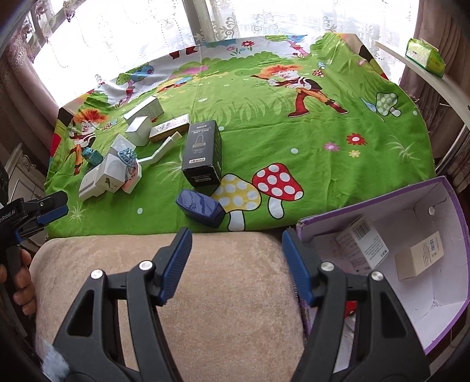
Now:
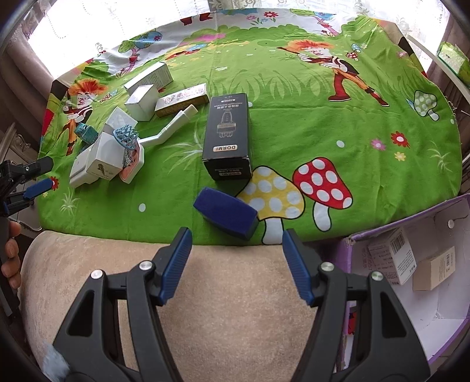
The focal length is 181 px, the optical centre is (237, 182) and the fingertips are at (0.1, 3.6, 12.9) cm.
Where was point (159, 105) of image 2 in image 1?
[152, 133]
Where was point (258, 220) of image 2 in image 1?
[224, 213]
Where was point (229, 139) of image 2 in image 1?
[200, 154]
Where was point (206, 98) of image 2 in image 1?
[188, 126]
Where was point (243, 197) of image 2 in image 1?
[214, 197]
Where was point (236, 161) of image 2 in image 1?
[205, 169]
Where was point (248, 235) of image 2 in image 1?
[217, 224]
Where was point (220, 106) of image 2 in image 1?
[195, 131]
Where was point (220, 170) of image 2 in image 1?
[195, 177]
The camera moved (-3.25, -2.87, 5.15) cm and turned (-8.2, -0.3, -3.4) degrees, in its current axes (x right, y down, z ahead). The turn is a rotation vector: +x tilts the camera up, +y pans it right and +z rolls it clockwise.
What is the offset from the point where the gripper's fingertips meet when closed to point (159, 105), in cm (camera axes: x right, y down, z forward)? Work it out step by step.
Match in image 1: (152, 133)
Lens distortion: too large to triangulate
Depth ≈ 22.6 cm
Right of the camera ≈ -11.2 cm
Down from the camera ≈ -11.1 cm
Offset = (right, down, depth) - fingertips = (-11.2, -11.1, 22.6) - (0.1, 3.6, 12.9) = (-11.3, -14.7, 9.7) cm
Between the fingers? no
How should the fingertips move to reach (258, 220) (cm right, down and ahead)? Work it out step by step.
Match in image 1: (224, 213)
Lens distortion: small
Without the rotation = (224, 213) rotated by (8.2, 0.3, 3.4) degrees = (224, 186)
Shift in x = 224 - 258 = -34 px
Pixels from centre = 224 - 237 = -13 px
Depth = (focal length * move right - pixels from centre * move ahead) / shift = (181 * (-3.25) - (-13) * 5.15) / (-34) = (-588.25 - (-66.95)) / (-34) = -521.3 / (-34) = 15.3 cm
Right of the camera = (x - centre x) * depth / focal length = (258 - 237) * 15.3 / 181 = 1.8 cm
Down from the camera = (y - centre y) * depth / focal length = (220 - 182) * 15.3 / 181 = 3.2 cm
Offset = (right, down, depth) - fingertips = (1.8, 3.2, 15.3) - (0.1, 3.6, 12.9) = (1.7, -0.4, 2.4) cm
Between the fingers? no
